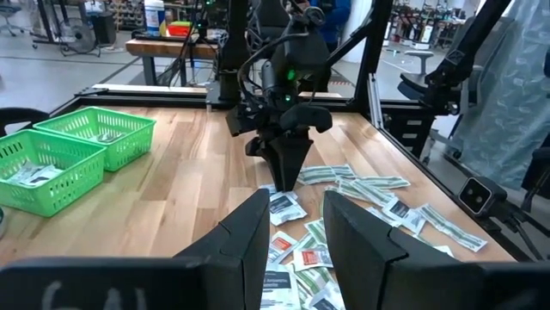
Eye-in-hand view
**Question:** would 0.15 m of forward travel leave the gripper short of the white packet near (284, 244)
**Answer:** yes

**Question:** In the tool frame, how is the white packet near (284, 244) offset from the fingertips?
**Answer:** 0.002 m left, 0.163 m down, 0.193 m forward

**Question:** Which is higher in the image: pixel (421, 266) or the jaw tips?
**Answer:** the jaw tips

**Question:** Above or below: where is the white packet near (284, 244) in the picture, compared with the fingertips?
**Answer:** below

